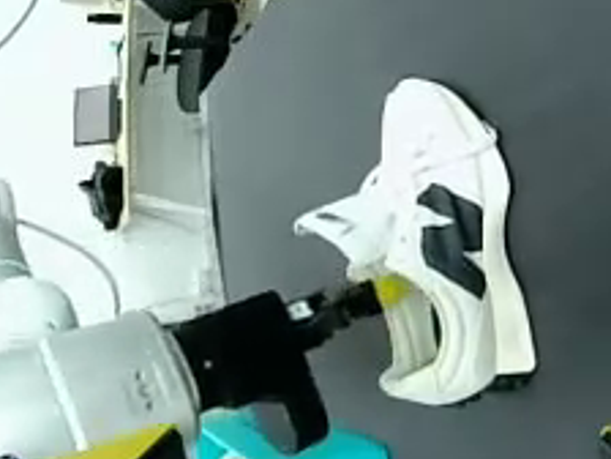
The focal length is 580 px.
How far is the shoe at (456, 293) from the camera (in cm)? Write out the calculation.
Real size ≈ 21.4 cm
Edge pixels: (383, 157), (502, 378)
Size in pixels = √((502 - 383)² + (378 - 157)²) = 251 px
Distance = focal length · real size / size in pixels = 580 · 21.4 / 251 = 49.5 cm
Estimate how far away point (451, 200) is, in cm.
46.2
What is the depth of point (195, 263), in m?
3.40
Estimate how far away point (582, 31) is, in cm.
40.8
